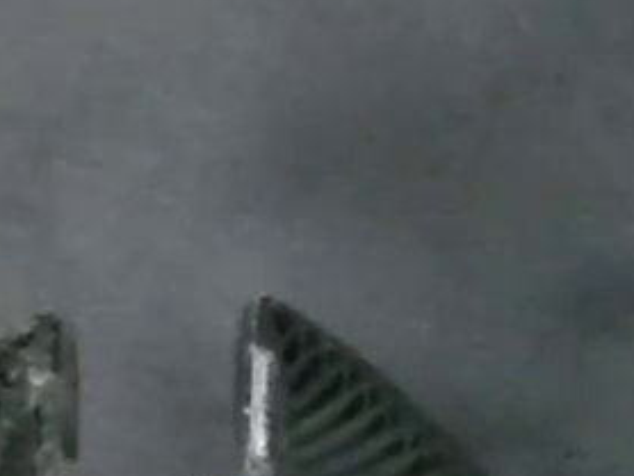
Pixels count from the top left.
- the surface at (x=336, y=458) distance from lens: 10.4cm.
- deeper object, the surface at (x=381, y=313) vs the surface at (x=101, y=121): The surface at (x=381, y=313).
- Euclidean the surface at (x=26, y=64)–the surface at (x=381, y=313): 7.2cm.
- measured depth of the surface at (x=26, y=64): 14.7cm.
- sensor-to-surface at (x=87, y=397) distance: 17.2cm.
